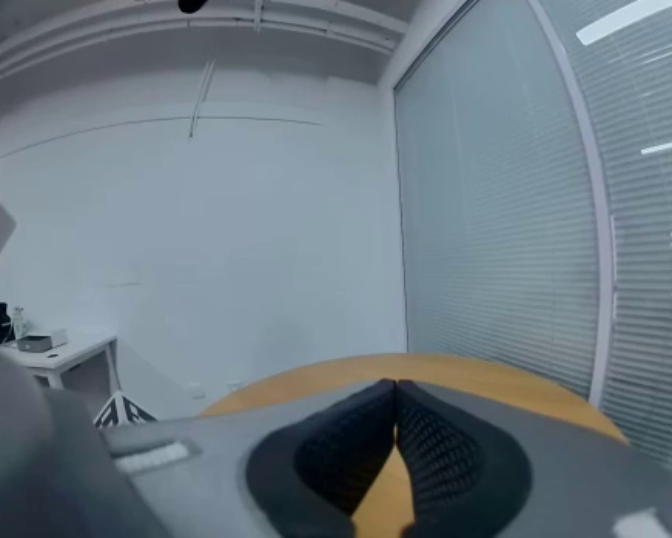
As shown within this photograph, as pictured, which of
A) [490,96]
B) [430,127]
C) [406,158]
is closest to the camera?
[490,96]

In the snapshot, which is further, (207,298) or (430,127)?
(207,298)

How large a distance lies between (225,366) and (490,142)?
1.89 m

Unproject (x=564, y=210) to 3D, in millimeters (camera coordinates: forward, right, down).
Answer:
(451, 642, -176)

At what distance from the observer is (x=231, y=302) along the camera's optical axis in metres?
1.48

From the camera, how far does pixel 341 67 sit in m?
1.69

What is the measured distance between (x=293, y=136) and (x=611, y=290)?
74.90 inches

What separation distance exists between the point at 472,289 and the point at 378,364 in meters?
0.50

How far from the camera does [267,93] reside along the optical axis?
1558 mm

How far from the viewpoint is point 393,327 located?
5.025ft

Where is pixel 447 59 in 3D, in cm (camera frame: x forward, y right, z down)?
(87.8, 51.5, -112.1)

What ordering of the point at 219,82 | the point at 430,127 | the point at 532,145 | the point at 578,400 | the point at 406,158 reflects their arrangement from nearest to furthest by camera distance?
the point at 578,400
the point at 532,145
the point at 430,127
the point at 406,158
the point at 219,82

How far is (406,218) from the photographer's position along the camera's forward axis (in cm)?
137.5

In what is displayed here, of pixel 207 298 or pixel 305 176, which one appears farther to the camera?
pixel 305 176

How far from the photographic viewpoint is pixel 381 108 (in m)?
1.64

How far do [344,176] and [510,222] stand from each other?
4.088 feet

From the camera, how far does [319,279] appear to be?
1591 mm

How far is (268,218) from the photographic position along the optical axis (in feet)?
5.06

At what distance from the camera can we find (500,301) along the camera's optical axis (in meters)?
0.71

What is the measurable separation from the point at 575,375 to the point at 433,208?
951mm

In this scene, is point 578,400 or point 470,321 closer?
point 578,400

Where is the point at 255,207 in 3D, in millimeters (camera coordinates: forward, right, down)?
(1527, -538, -397)

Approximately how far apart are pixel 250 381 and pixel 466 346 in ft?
4.43
